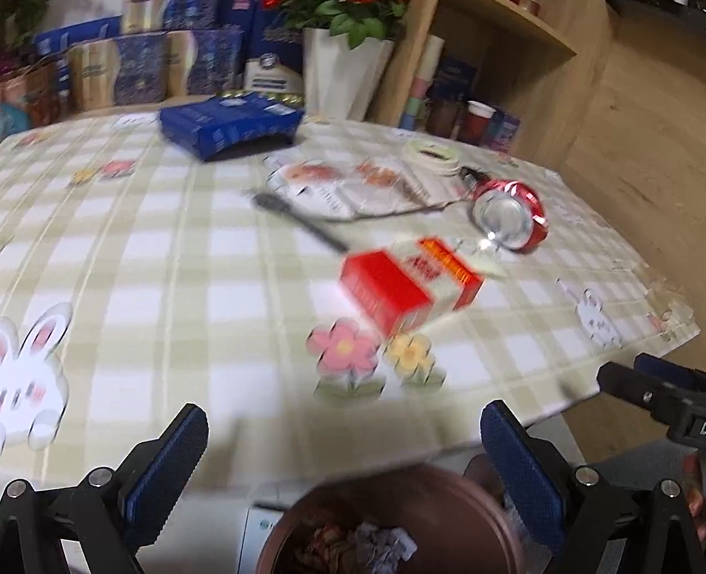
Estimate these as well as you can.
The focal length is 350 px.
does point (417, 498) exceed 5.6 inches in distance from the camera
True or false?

true

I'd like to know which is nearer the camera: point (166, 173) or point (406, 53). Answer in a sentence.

Depth-wise, of point (166, 173) and point (406, 53), the nearer is point (166, 173).

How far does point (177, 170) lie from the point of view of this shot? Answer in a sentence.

Measured from the camera, point (177, 170) is 12.3 inches away.

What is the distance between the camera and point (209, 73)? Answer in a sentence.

Point (209, 73) has a depth from the camera of 24.8 inches.

